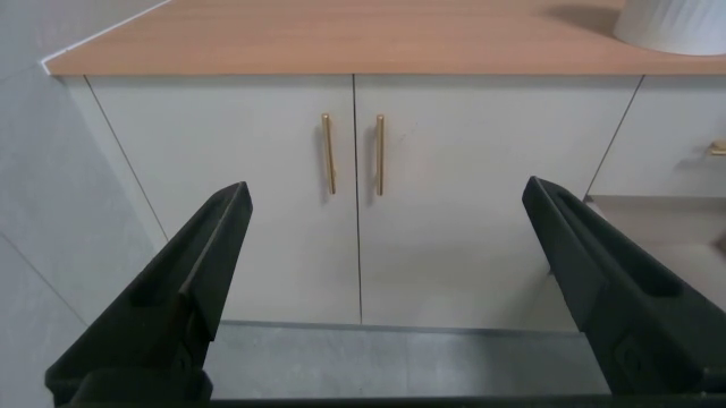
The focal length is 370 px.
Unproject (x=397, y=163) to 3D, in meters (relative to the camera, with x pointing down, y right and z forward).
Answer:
(-0.077, 0.063, 0.628)

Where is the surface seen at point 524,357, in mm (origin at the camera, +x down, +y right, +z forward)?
(419, 463, 1023)

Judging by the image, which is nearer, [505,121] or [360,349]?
[505,121]

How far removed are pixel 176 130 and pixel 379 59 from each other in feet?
1.165

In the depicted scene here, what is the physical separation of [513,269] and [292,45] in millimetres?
630

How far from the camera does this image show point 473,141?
589 millimetres

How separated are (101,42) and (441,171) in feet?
2.024

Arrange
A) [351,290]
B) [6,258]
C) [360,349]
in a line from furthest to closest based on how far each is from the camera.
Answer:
[360,349] → [351,290] → [6,258]

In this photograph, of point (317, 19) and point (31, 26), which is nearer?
point (31, 26)

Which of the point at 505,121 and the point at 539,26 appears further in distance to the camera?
the point at 539,26

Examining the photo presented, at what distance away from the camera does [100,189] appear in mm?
648

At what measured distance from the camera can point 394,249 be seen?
30.76 inches

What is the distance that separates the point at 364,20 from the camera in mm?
726

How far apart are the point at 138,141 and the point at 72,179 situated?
0.386 ft

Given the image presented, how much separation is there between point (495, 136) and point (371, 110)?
201 mm

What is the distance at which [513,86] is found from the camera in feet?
1.707

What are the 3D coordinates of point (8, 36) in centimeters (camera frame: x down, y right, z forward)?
(-23.0, -46.9, 48.4)

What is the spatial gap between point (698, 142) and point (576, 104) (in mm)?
227

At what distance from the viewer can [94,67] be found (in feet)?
1.759

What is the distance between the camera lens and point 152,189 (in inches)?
27.70

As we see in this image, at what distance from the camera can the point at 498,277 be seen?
0.821 meters

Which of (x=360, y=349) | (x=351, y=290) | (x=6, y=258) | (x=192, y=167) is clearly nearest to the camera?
(x=6, y=258)

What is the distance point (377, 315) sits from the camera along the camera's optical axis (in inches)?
38.00
